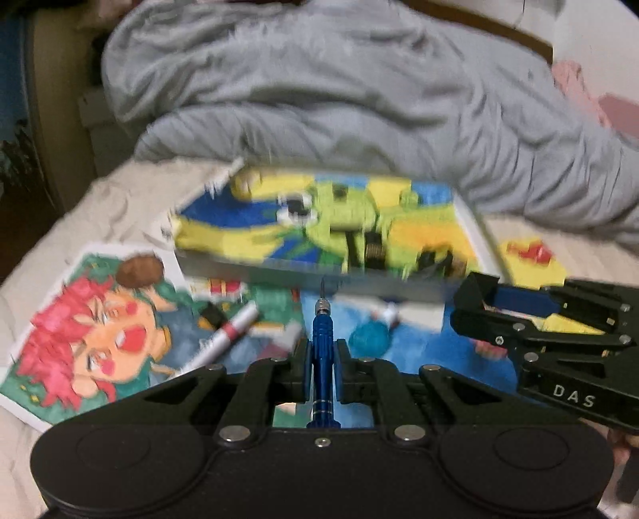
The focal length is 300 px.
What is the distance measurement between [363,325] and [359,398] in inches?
6.14

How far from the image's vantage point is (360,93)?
425 mm

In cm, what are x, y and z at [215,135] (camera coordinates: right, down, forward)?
(-20.5, -26.4, 49.4)

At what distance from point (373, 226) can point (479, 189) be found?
0.690ft

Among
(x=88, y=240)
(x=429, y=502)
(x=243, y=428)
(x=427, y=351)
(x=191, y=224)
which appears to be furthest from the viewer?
(x=88, y=240)

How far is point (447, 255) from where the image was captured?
0.29 meters

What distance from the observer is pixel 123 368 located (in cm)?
20.1

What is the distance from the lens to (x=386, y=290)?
0.27 m

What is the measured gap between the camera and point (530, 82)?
17.57 inches

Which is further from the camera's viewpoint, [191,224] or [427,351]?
[191,224]

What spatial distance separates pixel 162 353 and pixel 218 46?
23.08 inches

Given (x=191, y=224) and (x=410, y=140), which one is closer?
(x=191, y=224)

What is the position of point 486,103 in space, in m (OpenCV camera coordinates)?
(0.314, -0.332, 0.446)

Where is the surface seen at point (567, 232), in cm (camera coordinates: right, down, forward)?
(45.2, -8.0, 41.5)

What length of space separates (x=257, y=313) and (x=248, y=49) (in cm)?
50.3

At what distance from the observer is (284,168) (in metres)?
0.46

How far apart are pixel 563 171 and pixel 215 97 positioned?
2.146ft

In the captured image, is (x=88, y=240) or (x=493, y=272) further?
(x=88, y=240)

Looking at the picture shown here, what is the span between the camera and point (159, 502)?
34mm

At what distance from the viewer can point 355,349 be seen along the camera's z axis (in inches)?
9.41

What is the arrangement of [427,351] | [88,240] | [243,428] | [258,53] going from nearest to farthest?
[243,428]
[427,351]
[88,240]
[258,53]

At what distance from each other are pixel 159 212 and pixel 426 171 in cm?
41.9

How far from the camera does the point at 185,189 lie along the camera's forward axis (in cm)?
44.3
